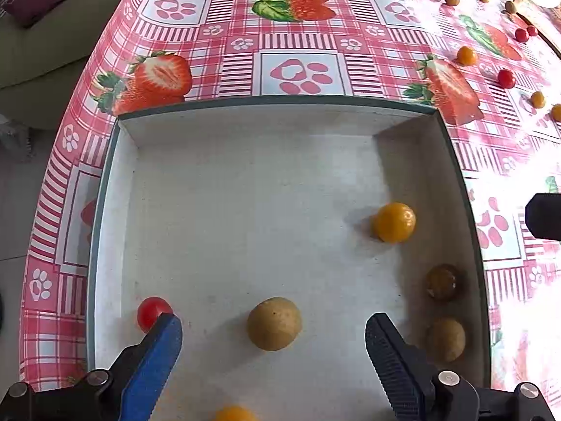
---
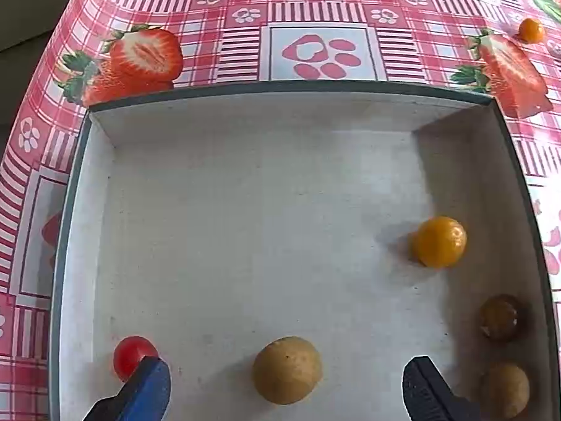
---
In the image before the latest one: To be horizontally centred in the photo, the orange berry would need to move left.
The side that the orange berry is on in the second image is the right.
